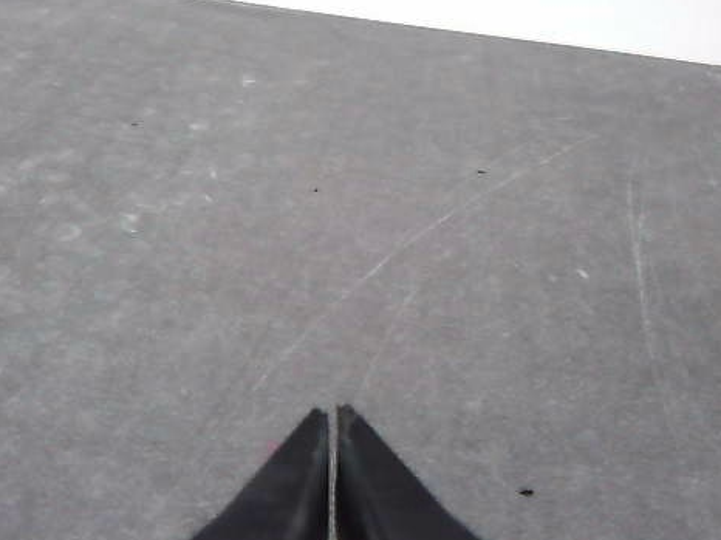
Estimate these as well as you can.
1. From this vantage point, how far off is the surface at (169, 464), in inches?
about 9.6 in
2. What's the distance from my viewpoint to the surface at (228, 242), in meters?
about 0.355 m
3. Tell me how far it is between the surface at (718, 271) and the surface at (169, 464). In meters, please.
about 0.310 m
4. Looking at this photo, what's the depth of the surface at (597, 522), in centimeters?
about 25.0 cm
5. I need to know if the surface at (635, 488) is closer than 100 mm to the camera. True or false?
false
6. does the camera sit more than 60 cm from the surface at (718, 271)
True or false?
false
